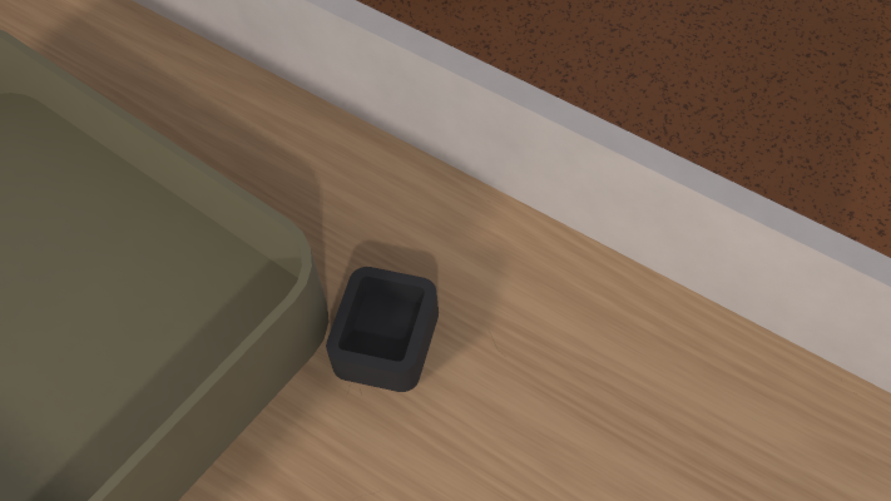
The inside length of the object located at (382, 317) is 6.0cm.
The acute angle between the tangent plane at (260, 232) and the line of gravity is 0°.
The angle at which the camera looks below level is 57°.
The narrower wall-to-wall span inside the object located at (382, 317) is 4.7cm.
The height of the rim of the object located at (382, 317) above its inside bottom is 2.4cm.
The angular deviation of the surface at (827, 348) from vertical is 0°.
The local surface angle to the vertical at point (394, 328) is 90°.
